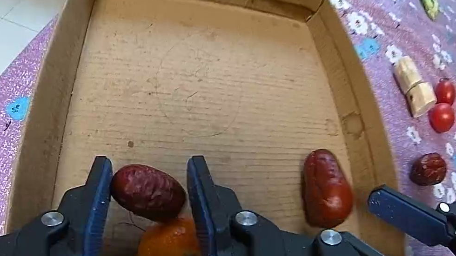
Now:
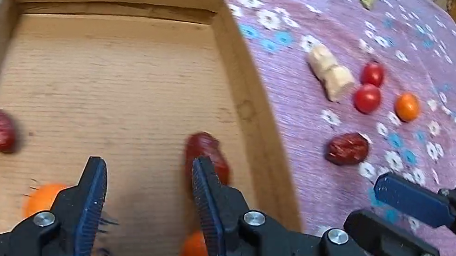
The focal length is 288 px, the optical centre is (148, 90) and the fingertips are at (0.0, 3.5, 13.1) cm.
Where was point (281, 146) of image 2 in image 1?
[393, 168]
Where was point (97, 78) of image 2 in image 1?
[204, 76]
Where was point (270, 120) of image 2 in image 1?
[383, 138]
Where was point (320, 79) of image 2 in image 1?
[405, 93]
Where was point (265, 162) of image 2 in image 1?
[373, 183]
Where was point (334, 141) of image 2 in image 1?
[421, 160]
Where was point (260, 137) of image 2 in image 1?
[369, 155]
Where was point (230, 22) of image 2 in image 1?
[335, 24]
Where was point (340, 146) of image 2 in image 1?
[427, 167]
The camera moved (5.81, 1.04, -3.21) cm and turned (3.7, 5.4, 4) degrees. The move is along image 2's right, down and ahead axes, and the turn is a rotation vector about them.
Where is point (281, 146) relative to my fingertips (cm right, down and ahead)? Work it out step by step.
Same point in image 1: (393, 168)
Lens distortion: too large to triangulate
Depth ≈ 16.8 cm
Right of the camera ≈ 8.5 cm
Down from the camera ≈ 3.6 cm
Offset = (right, down, depth) - fingertips = (8.5, 3.6, 16.8) - (0.0, 3.5, 13.1) = (8.5, 0.1, 3.7) cm
Between the fingers? no
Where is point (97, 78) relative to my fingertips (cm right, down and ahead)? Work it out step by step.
Same point in image 1: (204, 76)
Lens distortion: small
Corrected for the turn = (204, 76) rotated by (-3.7, -5.4, -4) degrees = (176, 92)
Shift in x = 176 - 97 = 79 px
Pixels from centre = 176 - 148 = 28 px
Depth = (focal length × move right - pixels from centre × move ahead) / shift = (288 × 5.81 - 28 × (-3.21)) / 79 = (1673.28 - (-89.88)) / 79 = 1763.16 / 79 = 22.3 cm
Right of the camera = (x - centre x) × depth / focal length = (97 - 148) × 22.3 / 288 = -3.9 cm
Down from the camera = (y - centre y) × depth / focal length = (78 - 90) × 22.3 / 288 = -0.9 cm
Offset = (right, down, depth) - fingertips = (-3.9, -0.9, 22.3) - (0.0, 3.5, 13.1) = (-3.9, -4.4, 9.2) cm
Between the fingers? no
